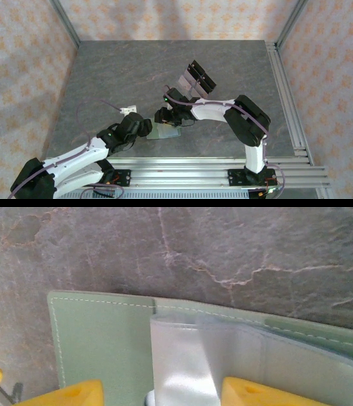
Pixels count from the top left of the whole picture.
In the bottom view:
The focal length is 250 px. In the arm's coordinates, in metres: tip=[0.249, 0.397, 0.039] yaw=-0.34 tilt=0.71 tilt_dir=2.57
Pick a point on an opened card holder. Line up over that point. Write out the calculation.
Opened card holder: at (98, 342)
Where the gripper would land: (181, 373)
Error right in the image ~ -0.058 m
Error up in the image ~ -0.007 m (measured in the arm's xy plane; from this camera angle, the point appears above the landing spot)
Image right, in the arm's axes = (cos(yaw), sin(yaw)) = (cos(-0.34), sin(-0.34)) = (0.943, -0.333)
Image up, in the arm's axes = (-sin(yaw), cos(yaw)) = (0.333, 0.943)
Move = error right * image right + error up * image up = -0.058 * (0.943, -0.333) + (-0.007) * (0.333, 0.943) = (-0.057, 0.013) m
New position = tip + move = (0.249, 0.397) + (-0.057, 0.013) = (0.192, 0.410) m
Distance to move = sqrt((-0.057)**2 + 0.013**2) = 0.058 m
Lined up before moving (within 0.02 m)? 0.058 >= 0.02, so no
